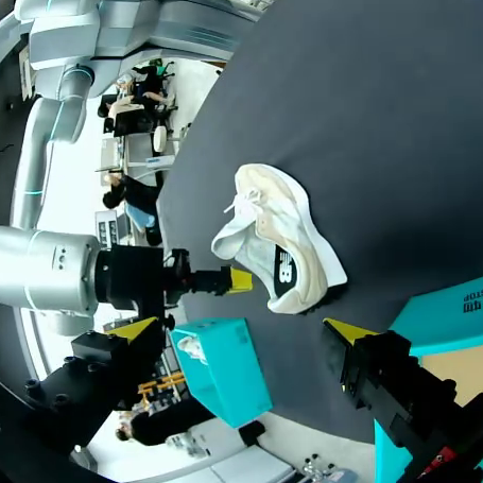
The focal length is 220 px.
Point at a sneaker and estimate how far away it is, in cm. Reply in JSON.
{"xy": [272, 237], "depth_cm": 30.6}
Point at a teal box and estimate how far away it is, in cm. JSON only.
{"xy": [229, 385], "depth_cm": 48.5}
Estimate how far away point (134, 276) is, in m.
0.210
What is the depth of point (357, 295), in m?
0.301
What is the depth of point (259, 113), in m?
0.425
